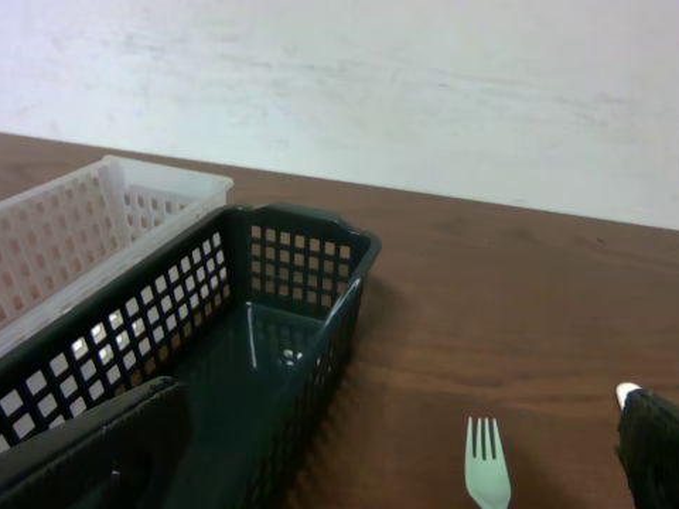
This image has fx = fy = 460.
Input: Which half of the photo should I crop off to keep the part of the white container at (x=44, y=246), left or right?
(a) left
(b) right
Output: b
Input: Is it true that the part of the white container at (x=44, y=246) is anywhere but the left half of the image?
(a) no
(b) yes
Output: a
